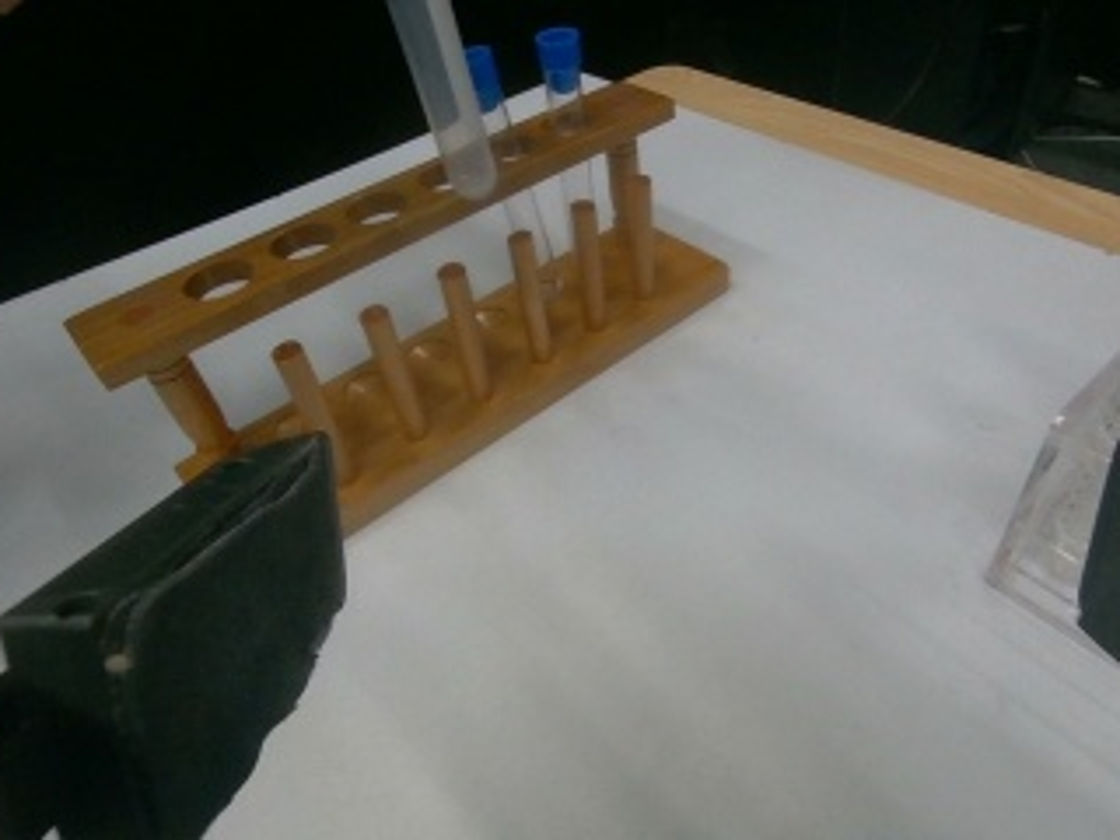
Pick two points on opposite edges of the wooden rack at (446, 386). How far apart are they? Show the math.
Actual span ≈ 19.3 cm
Edges: (187, 433), (655, 228)
Span in pixels = √((655 - 187)² + (433 - 228)²) = 511 px
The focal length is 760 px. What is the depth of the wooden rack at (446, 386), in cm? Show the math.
Depth = focal length × actual span / span in pixels = 760 × 19.3 / 511 = 28.7 cm
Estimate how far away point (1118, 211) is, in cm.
43.0
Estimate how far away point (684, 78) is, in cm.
61.7
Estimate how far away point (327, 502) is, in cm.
8.4
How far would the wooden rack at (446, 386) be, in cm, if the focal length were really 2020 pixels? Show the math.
Depth = focal length × actual span / span in pixels = 2020 × 19.3 / 511 = 76.3 cm
